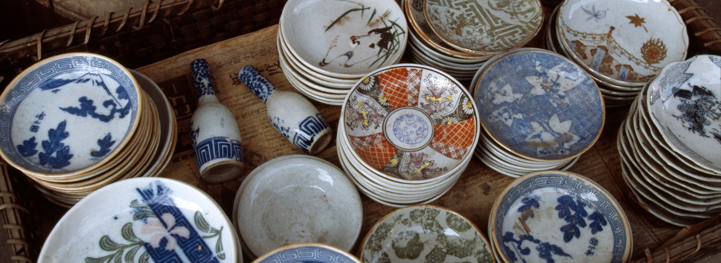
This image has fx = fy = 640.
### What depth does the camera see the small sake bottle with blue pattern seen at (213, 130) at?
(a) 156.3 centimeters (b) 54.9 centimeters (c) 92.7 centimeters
b

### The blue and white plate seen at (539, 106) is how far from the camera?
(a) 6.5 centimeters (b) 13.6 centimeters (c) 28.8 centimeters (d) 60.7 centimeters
d

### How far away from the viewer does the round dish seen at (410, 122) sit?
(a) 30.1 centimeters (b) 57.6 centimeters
b

